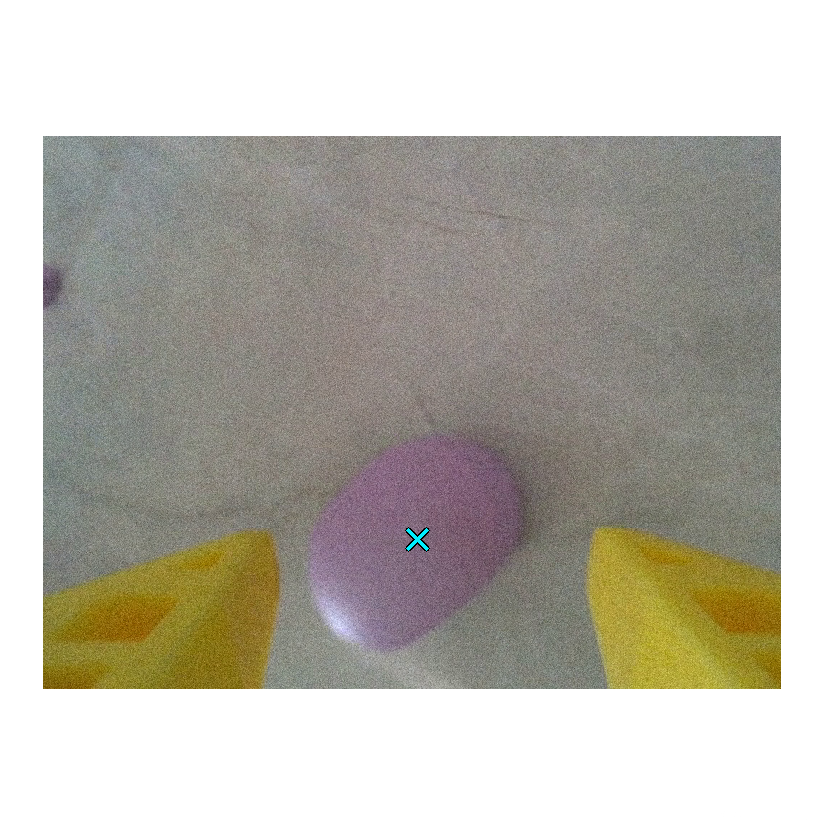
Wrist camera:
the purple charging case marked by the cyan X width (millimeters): 40
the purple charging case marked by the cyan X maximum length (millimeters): 62
